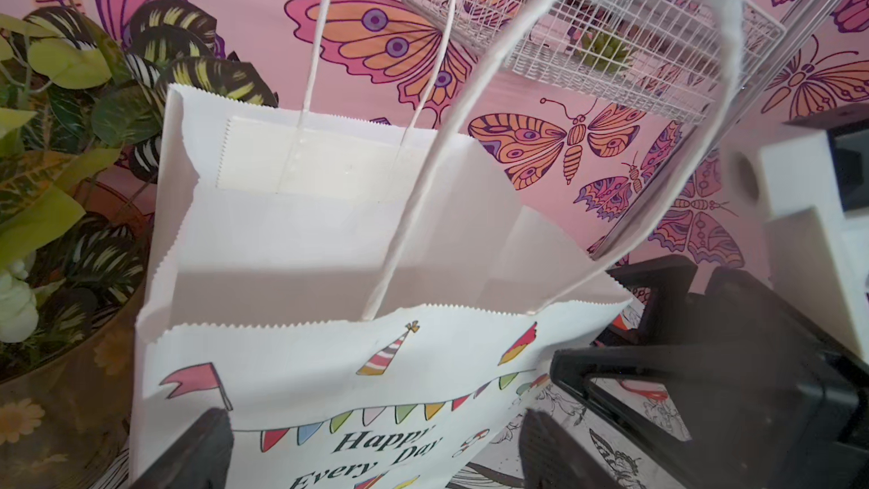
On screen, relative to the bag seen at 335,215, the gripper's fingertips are lower.
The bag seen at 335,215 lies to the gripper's left.
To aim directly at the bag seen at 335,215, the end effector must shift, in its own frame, down.
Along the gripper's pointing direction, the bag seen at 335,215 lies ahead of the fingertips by 15.5 centimetres.
